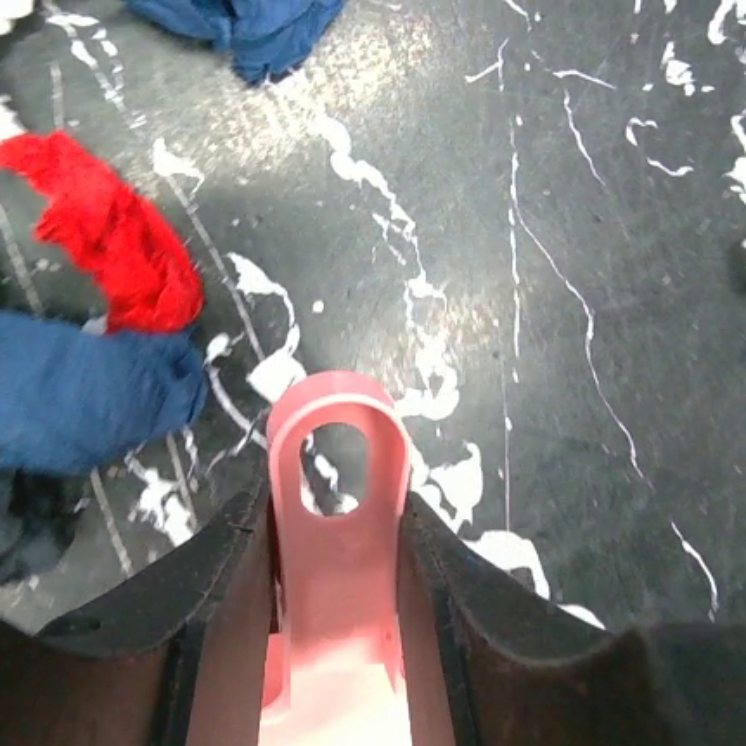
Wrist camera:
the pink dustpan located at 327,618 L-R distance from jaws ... left: 2 mm
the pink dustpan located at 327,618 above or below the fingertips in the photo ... below
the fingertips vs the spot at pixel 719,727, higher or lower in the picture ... higher
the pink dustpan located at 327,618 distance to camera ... 157 mm
